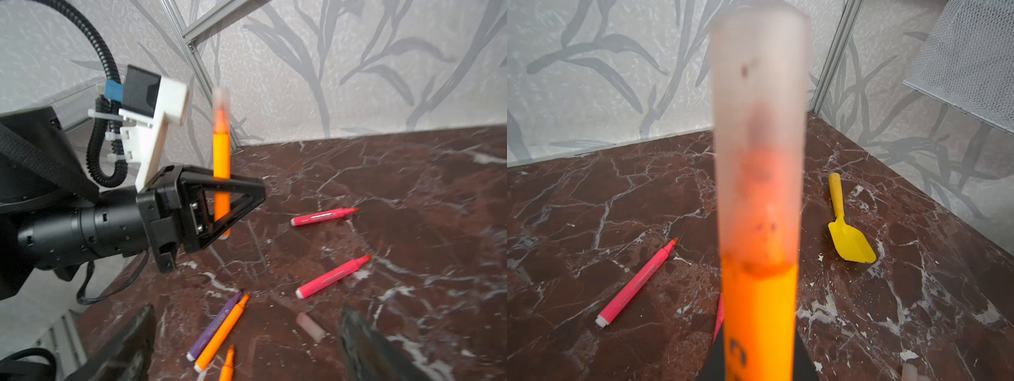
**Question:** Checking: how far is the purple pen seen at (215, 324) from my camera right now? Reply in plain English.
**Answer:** The purple pen seen at (215, 324) sits 0.335 m from the camera.

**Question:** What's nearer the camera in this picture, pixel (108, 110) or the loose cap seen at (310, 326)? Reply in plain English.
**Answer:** Between pixel (108, 110) and the loose cap seen at (310, 326), the one that comes first in depth is pixel (108, 110).

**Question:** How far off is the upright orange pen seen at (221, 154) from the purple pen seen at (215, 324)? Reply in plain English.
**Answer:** The estimated distance from the upright orange pen seen at (221, 154) to the purple pen seen at (215, 324) is 0.271 m.

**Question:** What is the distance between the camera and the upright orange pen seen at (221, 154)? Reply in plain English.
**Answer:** The depth of the upright orange pen seen at (221, 154) is 0.192 m.

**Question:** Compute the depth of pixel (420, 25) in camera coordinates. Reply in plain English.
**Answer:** From the viewpoint of this photo, pixel (420, 25) is 0.430 m away.

